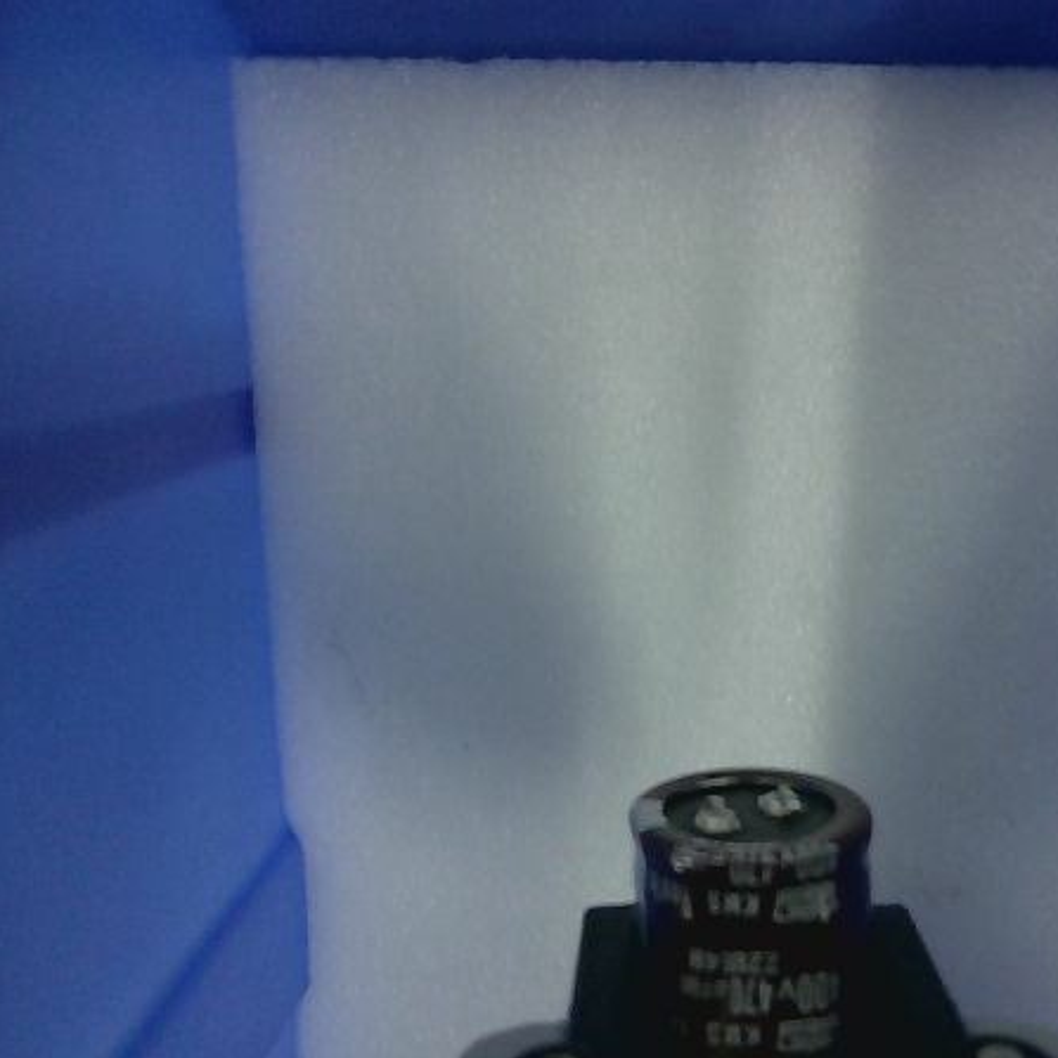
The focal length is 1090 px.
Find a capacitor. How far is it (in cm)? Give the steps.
Position in the image: (753, 912)
Endpoints: (642, 952), (865, 952)
Size in the image = 865 − 642 = 223 px
Physical size ≈ 2.7 cm
Depth = focal length × physical size ÷ size in the image = 1090 × 2.7 ÷ 223 = 13.2 cm
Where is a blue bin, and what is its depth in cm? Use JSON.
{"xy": [69, 711], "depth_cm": 15.2}
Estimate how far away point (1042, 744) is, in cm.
21.5
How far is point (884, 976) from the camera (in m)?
0.13
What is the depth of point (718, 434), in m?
0.20
